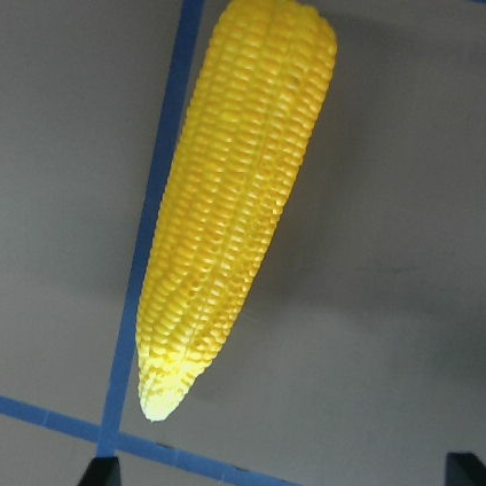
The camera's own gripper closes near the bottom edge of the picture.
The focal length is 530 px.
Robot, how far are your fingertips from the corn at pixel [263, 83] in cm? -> around 14 cm
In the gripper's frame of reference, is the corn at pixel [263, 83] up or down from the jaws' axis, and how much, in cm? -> up by 13 cm
